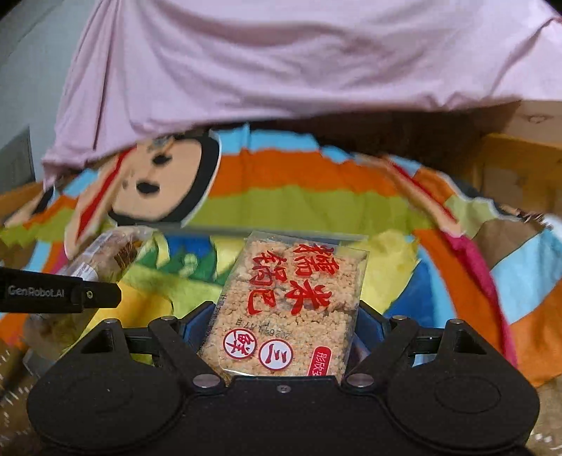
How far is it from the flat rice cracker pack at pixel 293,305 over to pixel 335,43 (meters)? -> Approx. 0.425 m.
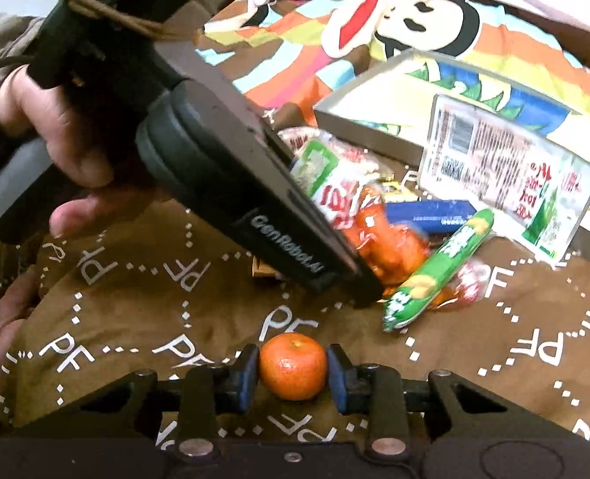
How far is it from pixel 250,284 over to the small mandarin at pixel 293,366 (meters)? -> Approx. 0.102 m.
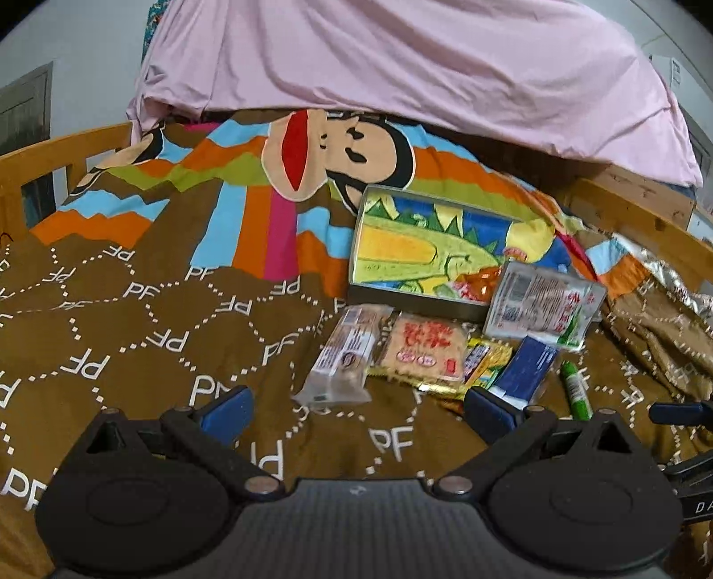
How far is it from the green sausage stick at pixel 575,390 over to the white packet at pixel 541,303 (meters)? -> Approx. 0.114 m.
